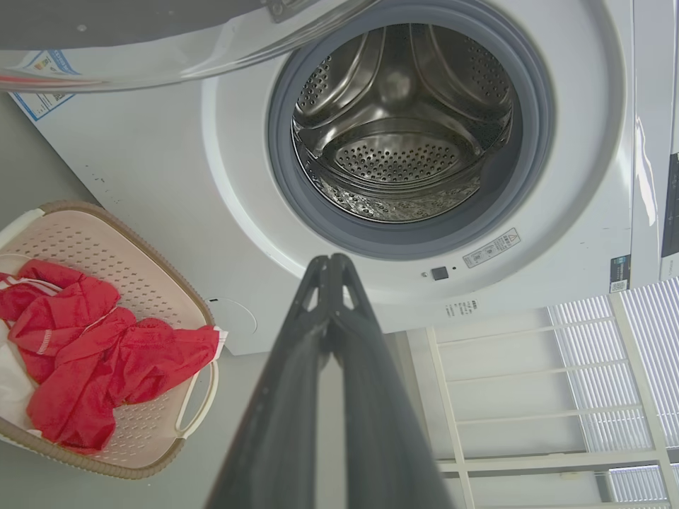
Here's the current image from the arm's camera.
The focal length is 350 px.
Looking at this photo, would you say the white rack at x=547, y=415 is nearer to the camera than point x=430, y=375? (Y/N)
Y
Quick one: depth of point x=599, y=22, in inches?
Close to 12.4 in.
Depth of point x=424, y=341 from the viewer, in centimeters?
That's 213.1 cm.
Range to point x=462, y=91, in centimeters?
Depth: 69.3 cm.
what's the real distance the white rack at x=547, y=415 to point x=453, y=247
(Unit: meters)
Close to 1.807 m.
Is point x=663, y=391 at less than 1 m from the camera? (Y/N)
N
